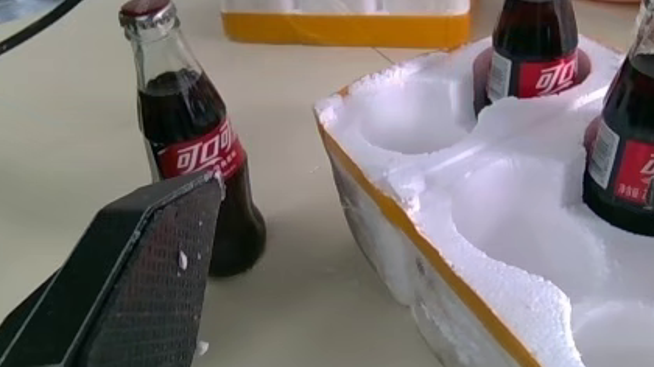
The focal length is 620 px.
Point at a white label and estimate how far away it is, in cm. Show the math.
Pixel: (606, 143)
Opposite edges: (596, 181), (610, 129)
Size in pixels = sqrt((610 - 596)**2 + (181 - 129)**2) = 54 px
True size ~ 2.6 cm
Distance = focal length * true size / size in pixels = 620 * 2.6 / 54 = 29.9 cm
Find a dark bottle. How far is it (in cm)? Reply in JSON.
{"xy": [533, 61], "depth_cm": 33.7}
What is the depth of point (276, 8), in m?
0.590
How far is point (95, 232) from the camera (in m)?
0.072
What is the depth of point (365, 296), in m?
0.357
